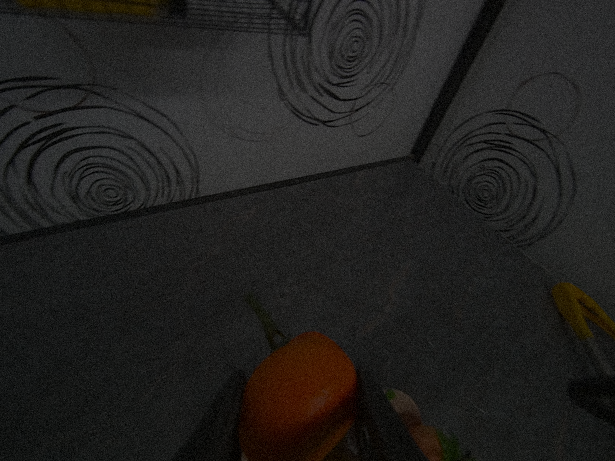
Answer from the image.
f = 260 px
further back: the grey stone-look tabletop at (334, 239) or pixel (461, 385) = The grey stone-look tabletop at (334, 239).
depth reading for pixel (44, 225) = 0.421 m.
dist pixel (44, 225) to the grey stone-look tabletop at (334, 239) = 0.497 m.
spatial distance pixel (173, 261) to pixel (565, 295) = 0.675 m.
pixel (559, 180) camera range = 0.531 m.
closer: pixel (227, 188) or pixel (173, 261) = Pixel (173, 261).
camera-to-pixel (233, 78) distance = 0.428 m.
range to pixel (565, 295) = 0.466 m.
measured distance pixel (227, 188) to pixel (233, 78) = 0.203 m.
